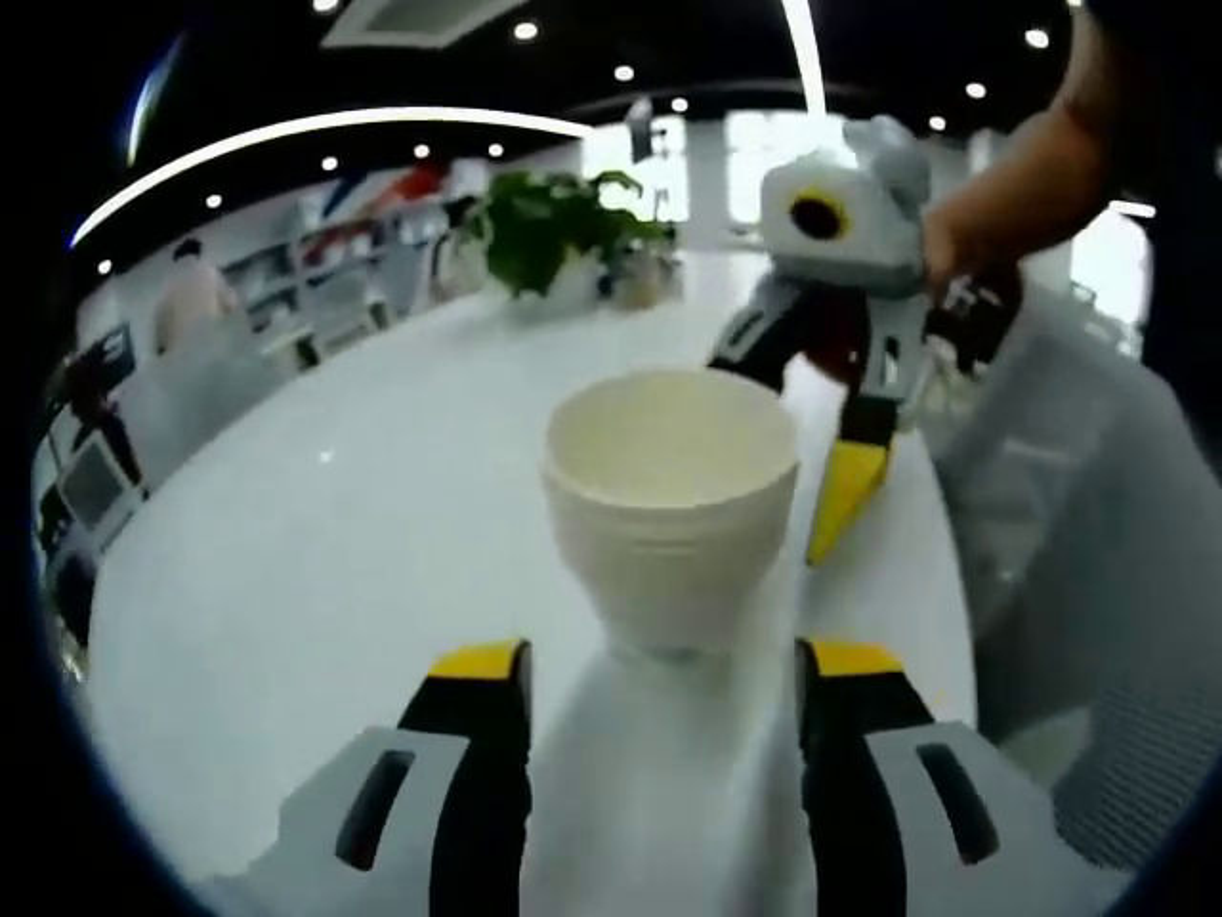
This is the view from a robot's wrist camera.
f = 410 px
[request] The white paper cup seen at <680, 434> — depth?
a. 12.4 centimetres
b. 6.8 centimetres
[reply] a. 12.4 centimetres
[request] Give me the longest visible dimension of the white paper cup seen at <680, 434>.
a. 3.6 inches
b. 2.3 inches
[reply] a. 3.6 inches
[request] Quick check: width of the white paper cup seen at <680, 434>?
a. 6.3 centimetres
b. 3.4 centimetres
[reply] a. 6.3 centimetres
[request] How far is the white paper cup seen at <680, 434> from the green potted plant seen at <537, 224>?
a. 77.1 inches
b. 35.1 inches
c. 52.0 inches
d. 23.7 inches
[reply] d. 23.7 inches
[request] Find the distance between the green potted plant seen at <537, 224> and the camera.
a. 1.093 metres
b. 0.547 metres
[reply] b. 0.547 metres
